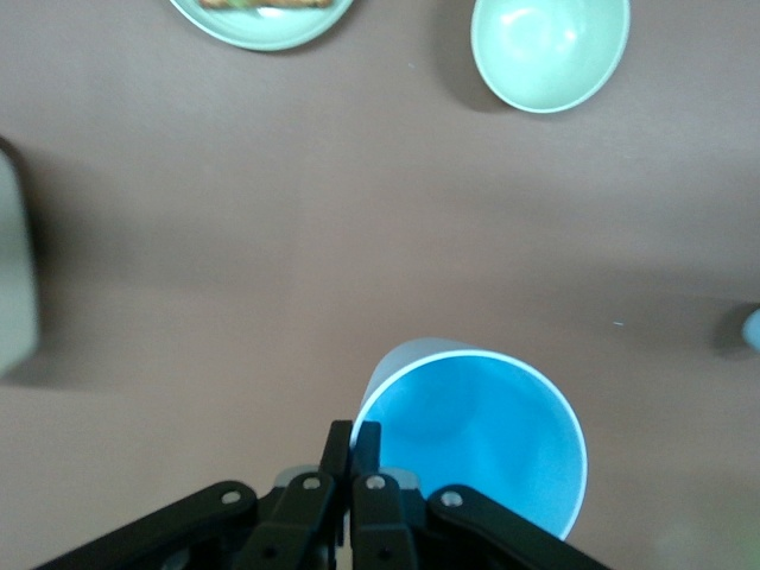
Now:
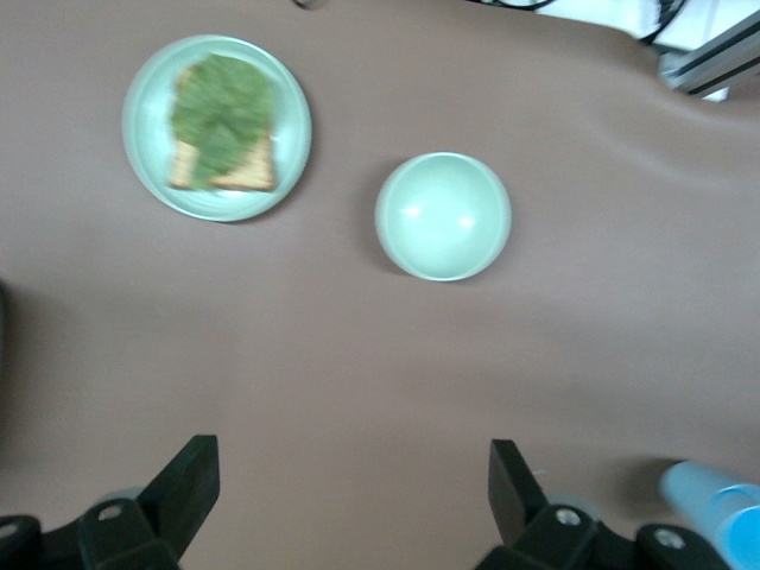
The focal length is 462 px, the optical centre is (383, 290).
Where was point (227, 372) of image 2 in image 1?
[290, 236]
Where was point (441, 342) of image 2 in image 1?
[528, 191]
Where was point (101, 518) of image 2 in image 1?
on the gripper
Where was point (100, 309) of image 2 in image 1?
[134, 171]
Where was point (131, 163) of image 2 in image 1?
out of view
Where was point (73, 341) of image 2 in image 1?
[109, 211]
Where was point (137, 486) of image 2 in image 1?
[205, 361]
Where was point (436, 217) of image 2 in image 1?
[532, 34]
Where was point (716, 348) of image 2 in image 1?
out of view
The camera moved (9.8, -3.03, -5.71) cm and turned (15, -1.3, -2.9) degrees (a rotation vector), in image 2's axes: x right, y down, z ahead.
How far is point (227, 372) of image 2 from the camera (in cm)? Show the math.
In image 1: (290, 236)
Lens distortion: small
With the camera's turn undone = (290, 236) rotated by (-15, 1.3, 2.9) degrees = (300, 353)
Shift in x = 300 - 227 = 73 px
Pixels from centre = 300 - 383 = -83 px
Depth = (focal length × move right - pixels from centre × move ahead) / shift = (462 × 9.8 - (-83) × (-5.71)) / 73 = (4527.6 - 473.93) / 73 = 4053.67 / 73 = 55.5 cm
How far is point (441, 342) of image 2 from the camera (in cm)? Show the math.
In image 1: (528, 191)
Lens distortion: small
With the camera's turn undone = (528, 191) rotated by (-15, 1.3, 2.9) degrees = (538, 321)
Shift in x = 538 - 441 = 97 px
Pixels from centre = 538 - 383 = 155 px
Depth = (focal length × move right - pixels from centre × move ahead) / shift = (462 × 9.8 - 155 × (-5.71)) / 97 = (4527.6 - (-885.05)) / 97 = 5412.65 / 97 = 55.8 cm
